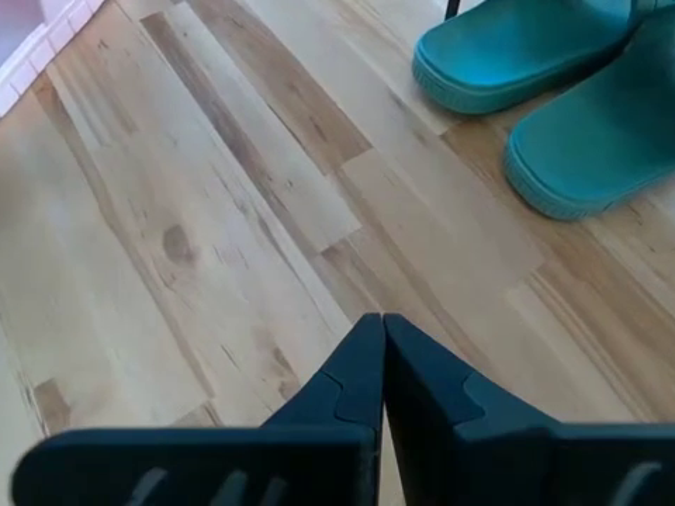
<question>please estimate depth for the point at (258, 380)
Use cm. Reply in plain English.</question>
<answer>Depth: 26.2 centimeters.</answer>
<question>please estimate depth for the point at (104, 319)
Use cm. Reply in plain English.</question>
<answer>Depth: 28.2 centimeters.</answer>
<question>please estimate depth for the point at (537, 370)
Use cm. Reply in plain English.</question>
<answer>Depth: 25.9 centimeters.</answer>
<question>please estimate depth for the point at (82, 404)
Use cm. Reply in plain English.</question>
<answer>Depth: 26.0 centimeters.</answer>
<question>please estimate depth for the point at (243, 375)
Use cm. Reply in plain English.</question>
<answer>Depth: 26.4 centimeters.</answer>
